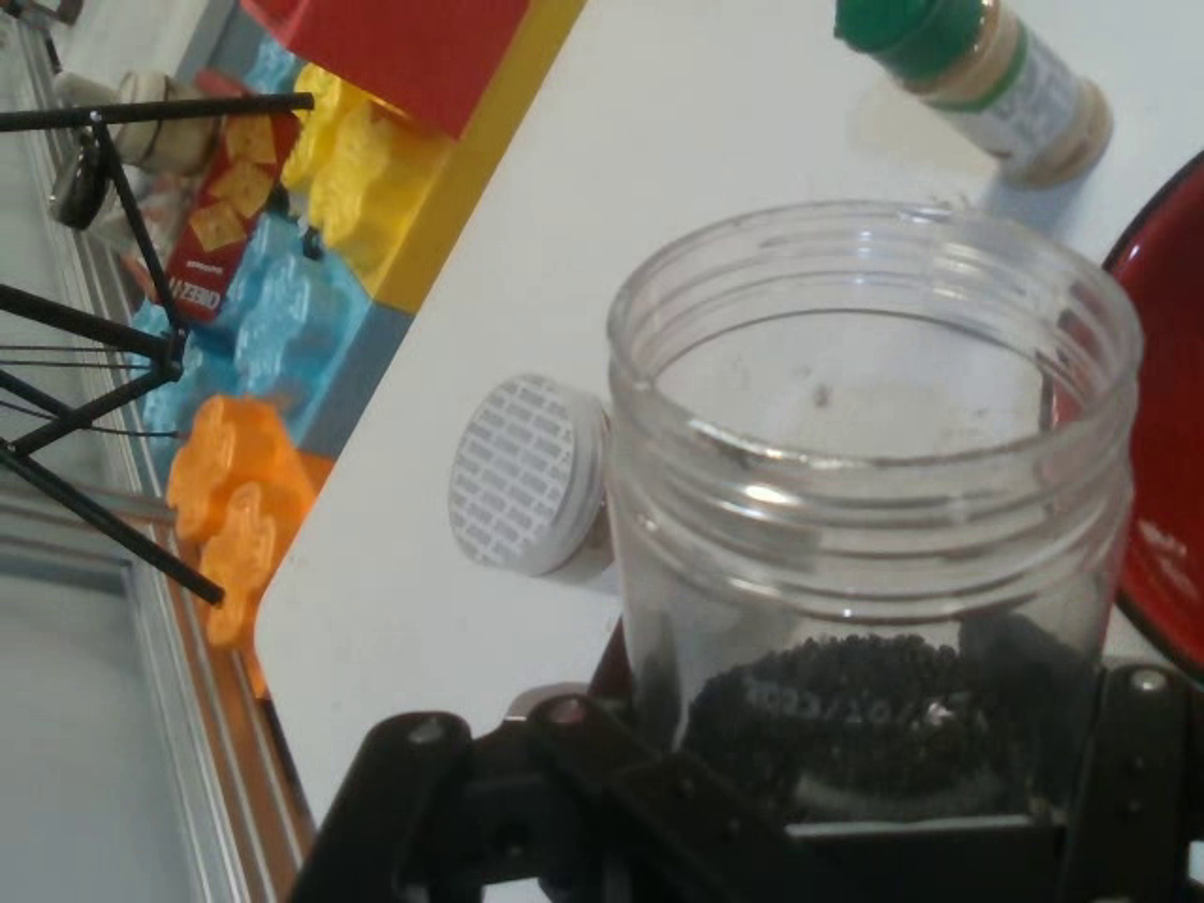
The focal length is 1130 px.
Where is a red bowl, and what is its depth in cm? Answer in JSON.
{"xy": [1156, 258], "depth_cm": 28.8}
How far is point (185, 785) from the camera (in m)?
0.841
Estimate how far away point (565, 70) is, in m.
0.623
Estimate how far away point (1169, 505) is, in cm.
28.2
